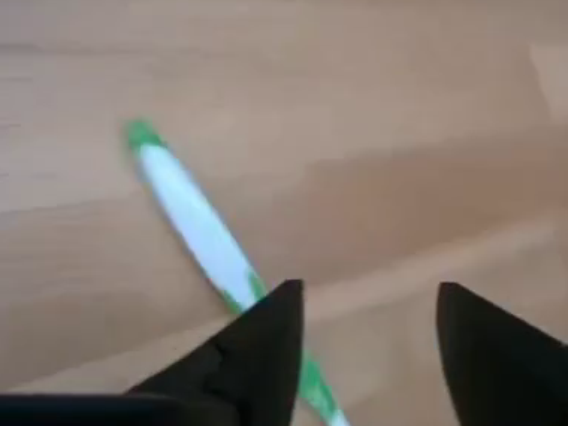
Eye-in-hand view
The picture puts the spot at (317, 165) at a depth of 191 millimeters.
The distance separating the spot at (218, 244) and the spot at (317, 165) is roughly 52 millimeters.
From where the picture was taken, the spot at (218, 244) is about 168 millimeters away.
The camera sees the spot at (335, 224) at a depth of 190 millimeters.
In this image, the depth of the spot at (265, 292) is roughly 172 millimeters.
